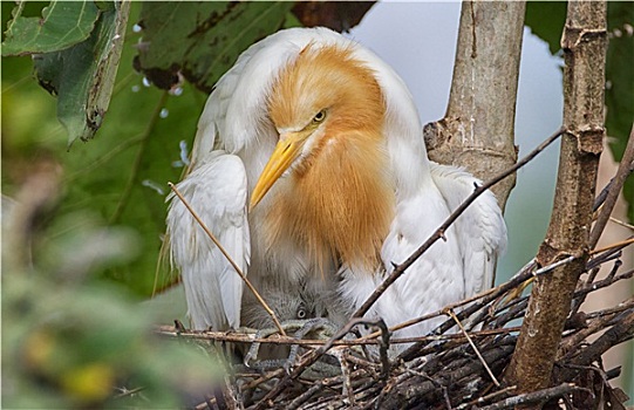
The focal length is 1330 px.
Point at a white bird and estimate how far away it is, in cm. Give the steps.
Pixel: (322, 192)
Opposite edges: (198, 124), (489, 284)
Span in pixels = sqrt((489 - 198)^2 + (284 - 124)^2) = 332 px
Physical span: about 30.9 cm
Depth = focal length * physical span / span in pixels = 1330 * 30.9 / 332 = 123.8 cm
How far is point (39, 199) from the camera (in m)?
0.60
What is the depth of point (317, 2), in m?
1.50
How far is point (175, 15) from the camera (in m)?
1.42
